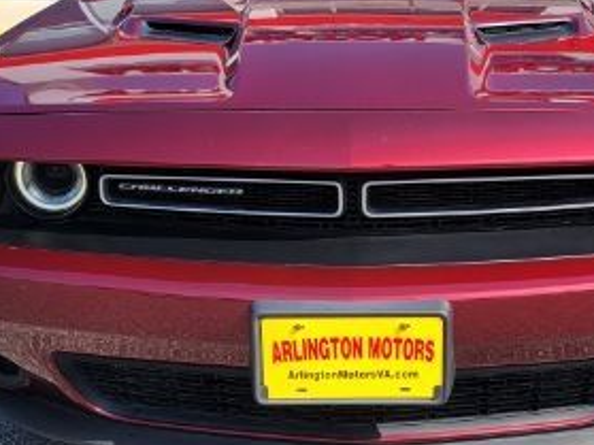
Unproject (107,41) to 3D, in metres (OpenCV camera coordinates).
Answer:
(-0.43, -0.41, 2.34)

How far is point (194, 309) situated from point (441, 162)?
1.70ft

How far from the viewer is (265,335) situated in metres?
1.87

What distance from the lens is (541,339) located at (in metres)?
1.88

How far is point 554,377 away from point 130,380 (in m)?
0.84

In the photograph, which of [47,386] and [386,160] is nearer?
[386,160]

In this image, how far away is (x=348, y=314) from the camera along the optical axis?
1.83 meters

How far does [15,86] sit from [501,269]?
1.05m

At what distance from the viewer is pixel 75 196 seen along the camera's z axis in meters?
2.05

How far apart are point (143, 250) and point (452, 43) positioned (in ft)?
2.53

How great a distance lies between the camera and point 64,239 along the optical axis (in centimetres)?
202

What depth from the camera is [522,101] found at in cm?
191

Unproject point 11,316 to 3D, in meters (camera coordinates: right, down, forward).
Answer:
(-0.54, 0.18, 2.02)

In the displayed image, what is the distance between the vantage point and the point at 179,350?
194 cm

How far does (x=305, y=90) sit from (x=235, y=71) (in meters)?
0.18

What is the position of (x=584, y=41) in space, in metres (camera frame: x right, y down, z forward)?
(0.64, -0.40, 2.22)

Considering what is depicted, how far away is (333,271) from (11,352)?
69 cm

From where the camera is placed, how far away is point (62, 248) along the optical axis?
2.00 metres

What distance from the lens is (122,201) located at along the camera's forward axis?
2.04 m
